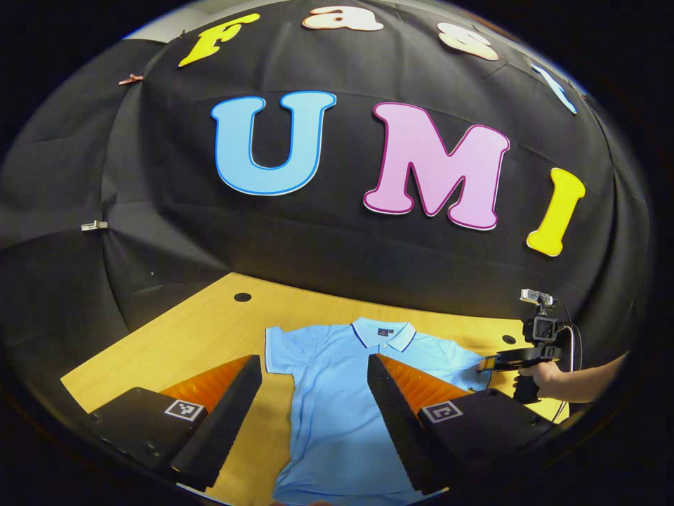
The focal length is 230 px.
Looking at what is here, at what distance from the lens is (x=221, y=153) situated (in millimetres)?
485

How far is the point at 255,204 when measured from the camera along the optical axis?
0.55 metres

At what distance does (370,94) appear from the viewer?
1.283ft

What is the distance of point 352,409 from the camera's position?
290 millimetres

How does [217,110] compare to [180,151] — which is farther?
[180,151]

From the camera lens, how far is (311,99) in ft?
1.34

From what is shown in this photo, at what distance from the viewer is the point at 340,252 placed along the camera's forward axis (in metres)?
0.59

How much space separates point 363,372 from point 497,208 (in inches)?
20.89

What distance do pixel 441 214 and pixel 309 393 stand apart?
508 millimetres

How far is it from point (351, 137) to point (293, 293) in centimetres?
50.8

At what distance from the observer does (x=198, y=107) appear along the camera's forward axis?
424 millimetres

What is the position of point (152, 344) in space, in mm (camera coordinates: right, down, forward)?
(-393, 224, 327)

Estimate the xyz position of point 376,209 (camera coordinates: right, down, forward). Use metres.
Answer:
(0.092, -0.115, 0.513)

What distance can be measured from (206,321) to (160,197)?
0.48m

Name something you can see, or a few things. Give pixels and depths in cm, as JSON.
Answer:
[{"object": "light blue polo shirt", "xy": [332, 400], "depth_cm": 30.3}]

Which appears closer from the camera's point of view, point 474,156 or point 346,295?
point 474,156

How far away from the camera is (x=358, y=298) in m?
0.66

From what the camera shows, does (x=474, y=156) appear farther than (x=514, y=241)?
No
